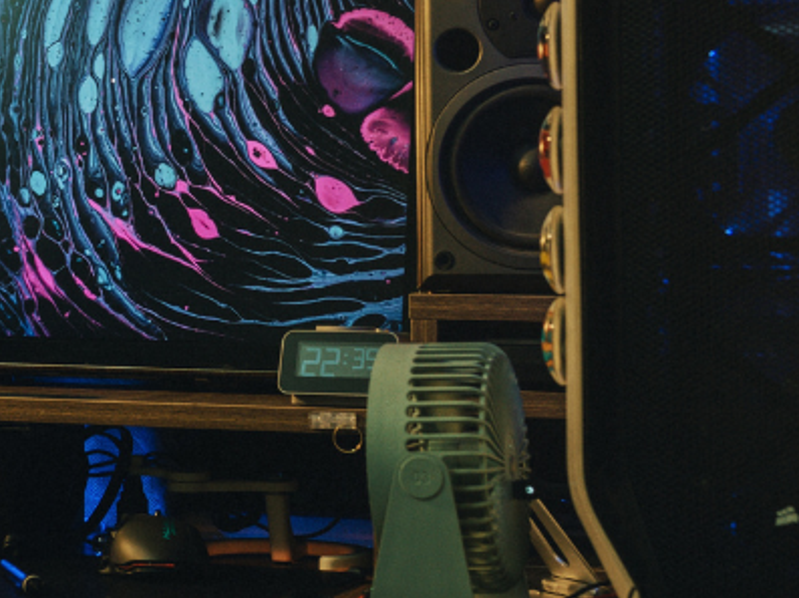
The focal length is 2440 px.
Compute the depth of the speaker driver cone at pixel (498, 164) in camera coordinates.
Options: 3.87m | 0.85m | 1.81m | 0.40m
1.81m
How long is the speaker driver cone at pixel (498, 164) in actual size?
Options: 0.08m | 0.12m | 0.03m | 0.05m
0.12m
